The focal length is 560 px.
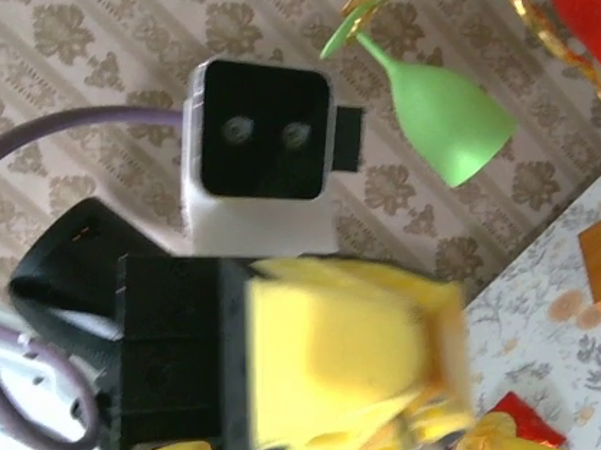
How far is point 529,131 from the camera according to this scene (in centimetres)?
71.8

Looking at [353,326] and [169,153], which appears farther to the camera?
[169,153]

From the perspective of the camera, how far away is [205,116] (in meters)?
0.17

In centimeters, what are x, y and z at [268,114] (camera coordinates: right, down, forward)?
(-0.9, -3.3, 17.2)

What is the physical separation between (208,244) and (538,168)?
64.8cm

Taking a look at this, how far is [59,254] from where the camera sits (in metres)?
0.23

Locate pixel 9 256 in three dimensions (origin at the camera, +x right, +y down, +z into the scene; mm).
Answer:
(-367, 40, 734)

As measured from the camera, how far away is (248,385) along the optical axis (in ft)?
0.39

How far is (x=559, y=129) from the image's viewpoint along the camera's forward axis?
71.8 cm

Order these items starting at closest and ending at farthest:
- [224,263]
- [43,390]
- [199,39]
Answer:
[224,263] → [43,390] → [199,39]

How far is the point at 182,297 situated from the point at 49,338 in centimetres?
12.1

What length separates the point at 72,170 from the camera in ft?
2.34

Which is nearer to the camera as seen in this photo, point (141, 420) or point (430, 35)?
point (141, 420)

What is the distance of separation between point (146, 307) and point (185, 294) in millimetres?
11

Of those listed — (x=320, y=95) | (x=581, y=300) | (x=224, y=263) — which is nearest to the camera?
(x=224, y=263)

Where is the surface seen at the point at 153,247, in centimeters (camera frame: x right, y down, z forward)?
(-6.4, 1.0, 25.0)

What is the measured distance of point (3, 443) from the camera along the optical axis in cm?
40.1

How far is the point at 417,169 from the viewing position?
2.372ft

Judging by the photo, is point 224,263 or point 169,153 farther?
point 169,153

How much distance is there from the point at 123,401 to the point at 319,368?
0.245ft

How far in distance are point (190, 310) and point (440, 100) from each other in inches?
14.94

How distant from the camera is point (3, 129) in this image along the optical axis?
700 millimetres

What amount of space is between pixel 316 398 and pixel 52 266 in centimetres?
15.8
